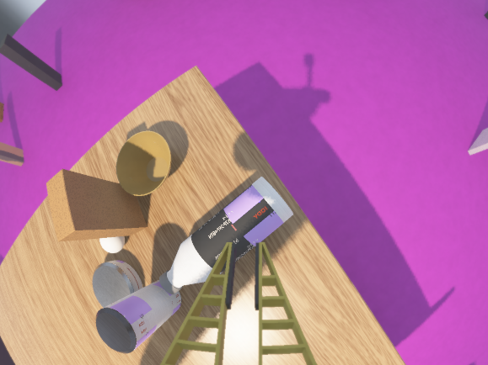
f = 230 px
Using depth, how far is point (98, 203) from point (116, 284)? 0.132 m
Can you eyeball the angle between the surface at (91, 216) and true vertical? 0°
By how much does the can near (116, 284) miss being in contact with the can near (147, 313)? 0.010 m
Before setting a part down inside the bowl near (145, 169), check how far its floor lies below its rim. 0.044 m
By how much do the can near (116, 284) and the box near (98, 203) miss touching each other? 0.044 m
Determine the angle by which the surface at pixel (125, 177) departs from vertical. 24°
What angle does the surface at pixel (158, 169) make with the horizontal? 0°
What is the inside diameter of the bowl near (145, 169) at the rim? 0.085 m
